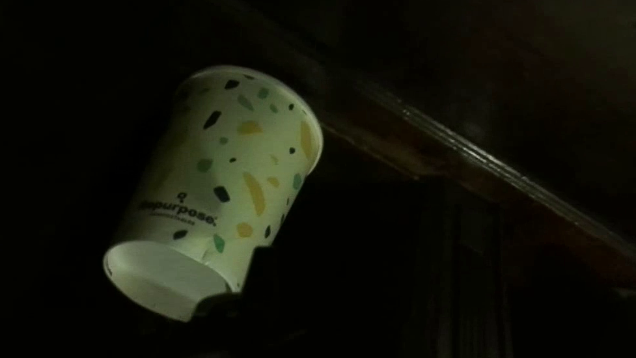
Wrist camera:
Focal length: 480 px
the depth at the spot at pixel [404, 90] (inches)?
9.9 inches from the camera.
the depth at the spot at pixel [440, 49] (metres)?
About 0.231 metres.
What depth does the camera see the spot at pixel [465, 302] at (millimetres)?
Depth: 222 millimetres.
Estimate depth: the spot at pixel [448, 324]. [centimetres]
I'd estimate 21.1 centimetres.
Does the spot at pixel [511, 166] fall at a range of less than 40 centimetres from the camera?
Yes.
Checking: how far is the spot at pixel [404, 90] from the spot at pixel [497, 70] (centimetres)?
They're about 4.5 centimetres apart.
